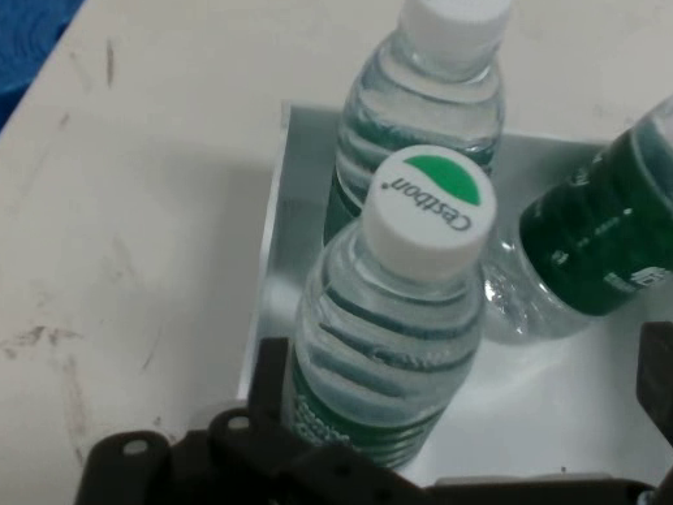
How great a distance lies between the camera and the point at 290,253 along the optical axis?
397mm

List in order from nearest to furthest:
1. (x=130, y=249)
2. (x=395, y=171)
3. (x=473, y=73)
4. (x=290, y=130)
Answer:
(x=395, y=171)
(x=473, y=73)
(x=290, y=130)
(x=130, y=249)

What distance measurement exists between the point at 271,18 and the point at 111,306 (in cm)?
21.2

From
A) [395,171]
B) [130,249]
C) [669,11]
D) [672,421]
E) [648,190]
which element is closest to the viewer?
[672,421]

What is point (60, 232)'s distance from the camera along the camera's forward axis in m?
0.40

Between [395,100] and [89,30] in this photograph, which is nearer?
[395,100]

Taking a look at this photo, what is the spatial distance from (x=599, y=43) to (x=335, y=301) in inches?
14.14

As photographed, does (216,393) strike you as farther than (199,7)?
No

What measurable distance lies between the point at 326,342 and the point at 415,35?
0.10 metres

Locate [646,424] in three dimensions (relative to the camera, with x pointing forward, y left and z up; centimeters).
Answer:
(37.3, -14.6, -8.1)

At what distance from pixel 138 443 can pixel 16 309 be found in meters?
0.27

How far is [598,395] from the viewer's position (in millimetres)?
379

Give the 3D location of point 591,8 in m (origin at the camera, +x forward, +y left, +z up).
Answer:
(0.519, -0.166, 0.159)

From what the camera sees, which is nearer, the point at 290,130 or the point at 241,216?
the point at 290,130

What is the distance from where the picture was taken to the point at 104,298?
1.245 feet

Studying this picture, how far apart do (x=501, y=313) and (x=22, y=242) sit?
23.6 centimetres

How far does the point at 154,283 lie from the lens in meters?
0.39

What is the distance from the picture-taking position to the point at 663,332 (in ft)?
0.57

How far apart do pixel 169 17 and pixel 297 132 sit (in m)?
0.17

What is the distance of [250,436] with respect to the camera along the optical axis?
5.16 inches

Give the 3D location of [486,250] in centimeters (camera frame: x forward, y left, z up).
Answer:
(37.6, -7.1, 0.1)

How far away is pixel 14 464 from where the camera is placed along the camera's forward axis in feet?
1.11

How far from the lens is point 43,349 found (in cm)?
36.4
